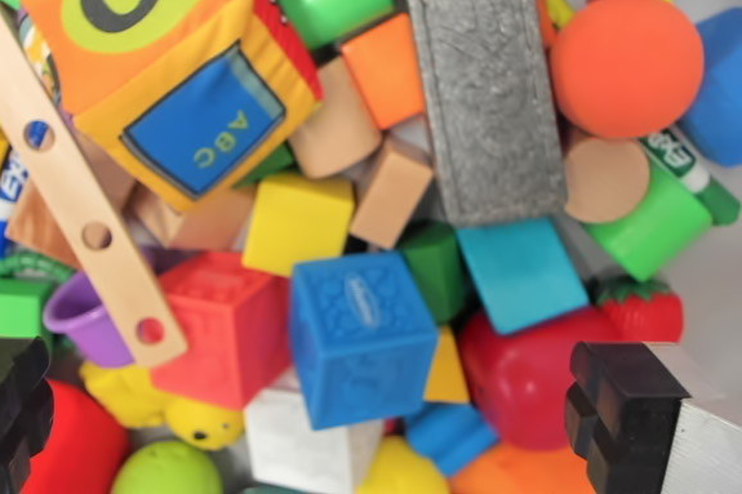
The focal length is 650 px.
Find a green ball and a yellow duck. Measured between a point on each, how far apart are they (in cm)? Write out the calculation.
Green ball: at (169, 467), depth ≈ 35.4 cm
Yellow duck: at (127, 394), depth ≈ 34.2 cm
Gap in the image plane ≈ 4.7 cm
Depth gap = 35.4 - 34.2 = 1.2 cm
Straight-line distance = √(gap in the image plane² + depth gap²) = √(4.7² + 1.2²) = 4.9 cm
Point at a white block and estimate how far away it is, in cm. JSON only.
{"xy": [293, 455], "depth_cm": 32.7}
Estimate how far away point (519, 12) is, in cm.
26.8
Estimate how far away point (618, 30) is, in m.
0.26
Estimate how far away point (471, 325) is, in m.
0.33
